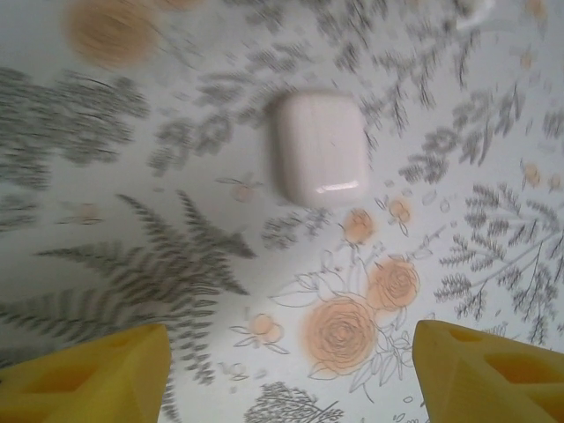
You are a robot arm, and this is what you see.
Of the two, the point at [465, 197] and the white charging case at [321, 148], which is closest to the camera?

the white charging case at [321, 148]

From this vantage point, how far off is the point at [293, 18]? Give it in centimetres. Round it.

19cm

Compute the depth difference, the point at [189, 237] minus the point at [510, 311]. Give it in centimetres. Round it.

-4cm

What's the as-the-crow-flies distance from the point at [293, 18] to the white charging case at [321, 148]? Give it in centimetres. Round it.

8cm

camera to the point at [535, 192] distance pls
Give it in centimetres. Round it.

22cm

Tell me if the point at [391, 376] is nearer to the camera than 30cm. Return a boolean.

true

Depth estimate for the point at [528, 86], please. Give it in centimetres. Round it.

22cm

